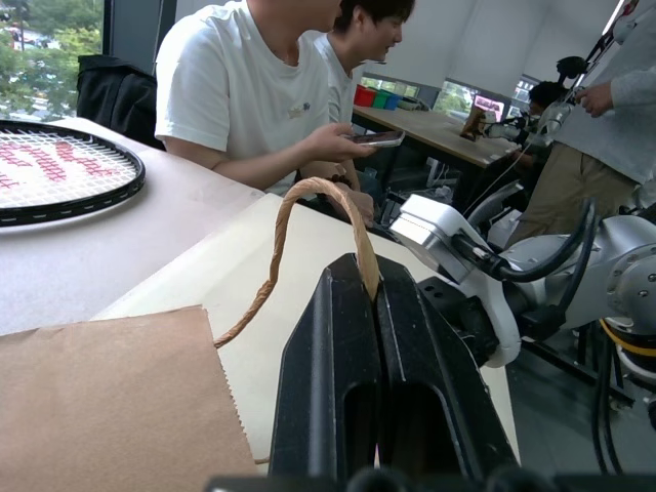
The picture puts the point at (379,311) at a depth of 7cm.
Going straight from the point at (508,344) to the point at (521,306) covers 3cm.
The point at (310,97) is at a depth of 90cm.
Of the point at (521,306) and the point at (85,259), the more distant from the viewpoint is the point at (85,259).
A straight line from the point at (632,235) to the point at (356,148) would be 59cm long.
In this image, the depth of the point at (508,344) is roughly 25cm.
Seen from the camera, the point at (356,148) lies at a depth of 79cm.
